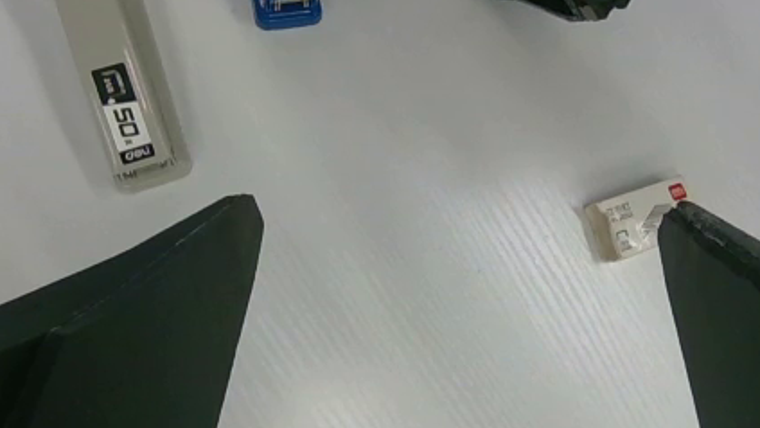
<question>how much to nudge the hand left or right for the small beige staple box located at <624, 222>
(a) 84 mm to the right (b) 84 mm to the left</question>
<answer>(a)</answer>
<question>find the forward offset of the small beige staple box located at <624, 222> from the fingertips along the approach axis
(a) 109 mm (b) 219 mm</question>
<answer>(a)</answer>
